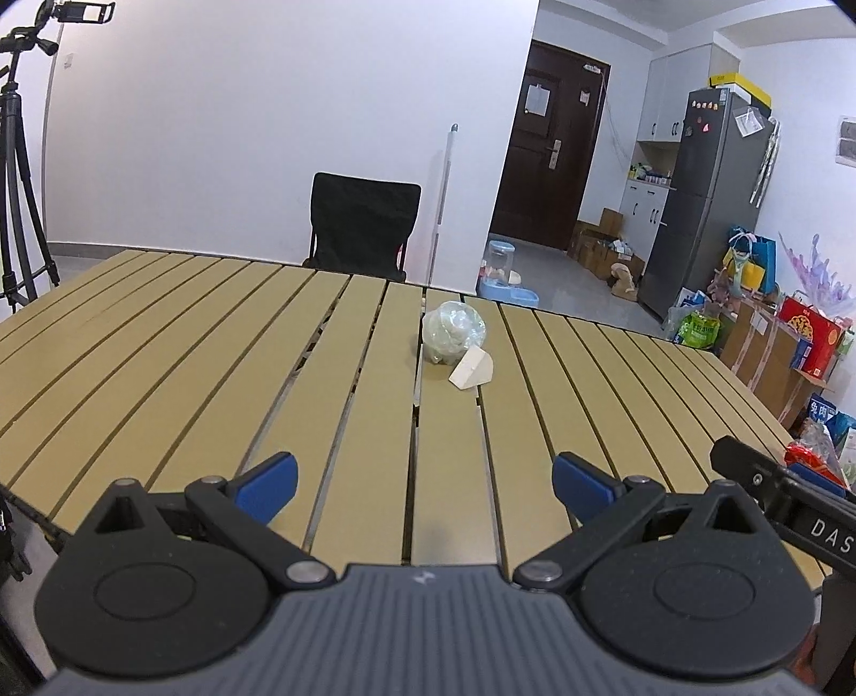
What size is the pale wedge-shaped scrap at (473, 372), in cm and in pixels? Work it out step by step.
Physical size ≈ 4.4 cm
Opposite edges: (461, 389), (487, 353)
Apparent size = √((487 − 461)² + (389 − 353)²) = 44 px
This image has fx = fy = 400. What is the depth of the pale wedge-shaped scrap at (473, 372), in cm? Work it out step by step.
Depth = focal length × physical size / apparent size = 400 × 4.4 / 44 = 40.0 cm
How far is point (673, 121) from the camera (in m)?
2.636
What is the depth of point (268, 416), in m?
0.305
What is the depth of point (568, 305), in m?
2.447
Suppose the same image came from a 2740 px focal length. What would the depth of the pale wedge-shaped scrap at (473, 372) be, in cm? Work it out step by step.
Depth = focal length × physical size / apparent size = 2740 × 4.4 / 44 = 274.0 cm
